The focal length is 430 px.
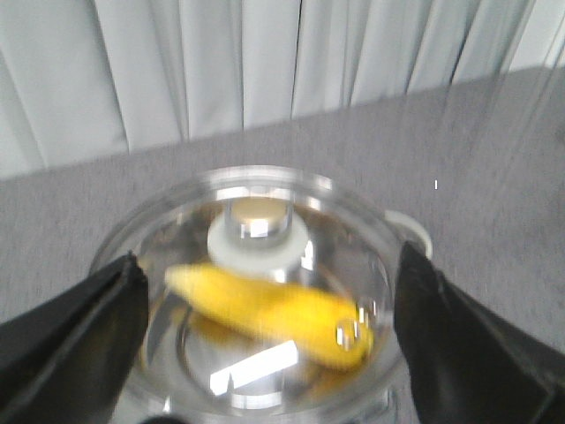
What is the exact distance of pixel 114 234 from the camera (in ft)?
1.10

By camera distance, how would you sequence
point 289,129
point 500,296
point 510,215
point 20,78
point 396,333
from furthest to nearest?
point 289,129 → point 510,215 → point 20,78 → point 500,296 → point 396,333

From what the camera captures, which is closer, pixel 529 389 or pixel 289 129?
pixel 529 389

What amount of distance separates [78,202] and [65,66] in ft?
0.57

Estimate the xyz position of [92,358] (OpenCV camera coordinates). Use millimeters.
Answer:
(-35, 31, 80)

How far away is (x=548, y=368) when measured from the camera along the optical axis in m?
0.07

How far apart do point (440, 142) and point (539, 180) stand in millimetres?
158

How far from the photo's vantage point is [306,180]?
0.39m

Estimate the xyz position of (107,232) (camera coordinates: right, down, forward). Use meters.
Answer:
(-0.217, 0.050, 0.536)

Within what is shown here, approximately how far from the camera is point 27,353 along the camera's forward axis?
0.216ft

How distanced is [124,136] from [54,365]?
62.8cm

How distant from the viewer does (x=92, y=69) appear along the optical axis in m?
0.57

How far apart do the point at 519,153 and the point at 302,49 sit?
392mm

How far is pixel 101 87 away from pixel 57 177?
144 mm

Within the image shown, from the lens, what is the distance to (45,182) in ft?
2.00

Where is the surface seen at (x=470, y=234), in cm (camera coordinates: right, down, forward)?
(23.8, 5.3, 55.4)

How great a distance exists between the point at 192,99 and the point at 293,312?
1.418 feet

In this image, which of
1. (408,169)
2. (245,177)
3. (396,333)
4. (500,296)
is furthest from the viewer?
(408,169)

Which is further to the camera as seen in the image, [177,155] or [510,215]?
[177,155]

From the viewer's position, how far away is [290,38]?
67.7 cm

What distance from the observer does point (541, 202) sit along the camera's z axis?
609mm

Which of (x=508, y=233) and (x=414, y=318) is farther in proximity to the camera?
(x=508, y=233)

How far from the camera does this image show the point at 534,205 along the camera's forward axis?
60.5 cm
